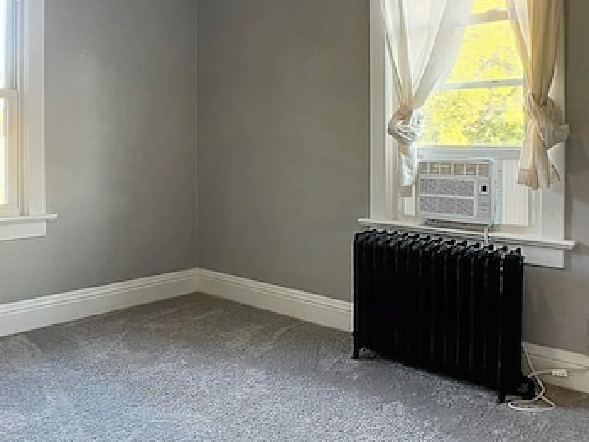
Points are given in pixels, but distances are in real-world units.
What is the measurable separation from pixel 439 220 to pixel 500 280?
60 cm

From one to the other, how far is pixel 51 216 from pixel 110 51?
4.03 ft

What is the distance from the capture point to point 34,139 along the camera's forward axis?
3850mm

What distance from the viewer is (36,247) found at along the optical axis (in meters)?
3.96

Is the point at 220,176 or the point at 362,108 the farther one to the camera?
the point at 220,176

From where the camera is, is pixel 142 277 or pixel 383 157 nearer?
pixel 383 157

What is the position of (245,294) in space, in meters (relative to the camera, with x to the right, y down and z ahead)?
(-0.37, 0.53, 4.63)

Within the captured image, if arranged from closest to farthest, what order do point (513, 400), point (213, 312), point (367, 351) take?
point (513, 400) < point (367, 351) < point (213, 312)

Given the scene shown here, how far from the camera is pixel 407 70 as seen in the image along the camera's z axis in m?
3.49

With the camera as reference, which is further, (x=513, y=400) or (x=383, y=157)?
(x=383, y=157)

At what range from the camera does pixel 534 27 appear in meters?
2.98

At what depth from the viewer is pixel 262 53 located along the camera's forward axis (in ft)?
14.1

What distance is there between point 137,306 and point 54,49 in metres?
1.90

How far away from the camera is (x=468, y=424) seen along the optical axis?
2801mm

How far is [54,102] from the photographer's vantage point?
394 cm

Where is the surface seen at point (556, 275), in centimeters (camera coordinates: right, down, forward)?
(128, 26, 320)

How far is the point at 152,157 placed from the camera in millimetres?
4574

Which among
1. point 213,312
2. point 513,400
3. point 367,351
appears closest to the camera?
point 513,400

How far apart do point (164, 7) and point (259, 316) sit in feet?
7.80

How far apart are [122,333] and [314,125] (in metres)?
1.81

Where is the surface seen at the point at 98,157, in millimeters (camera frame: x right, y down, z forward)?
(-1374, -444, 4244)

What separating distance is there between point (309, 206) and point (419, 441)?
187 cm

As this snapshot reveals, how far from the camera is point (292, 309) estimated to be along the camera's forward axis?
4325 mm
